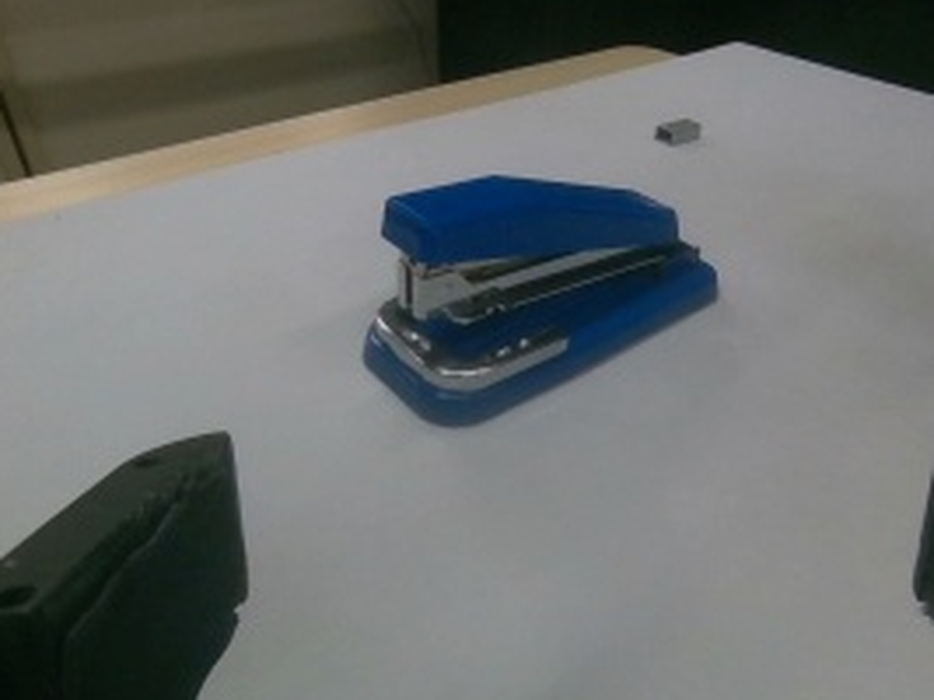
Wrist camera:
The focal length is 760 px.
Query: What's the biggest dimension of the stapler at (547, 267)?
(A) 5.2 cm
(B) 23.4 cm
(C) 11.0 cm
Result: (C)
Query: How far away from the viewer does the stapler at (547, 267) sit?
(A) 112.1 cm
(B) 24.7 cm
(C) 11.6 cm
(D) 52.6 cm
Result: (B)
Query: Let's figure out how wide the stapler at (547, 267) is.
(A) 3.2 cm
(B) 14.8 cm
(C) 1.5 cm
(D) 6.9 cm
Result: (D)
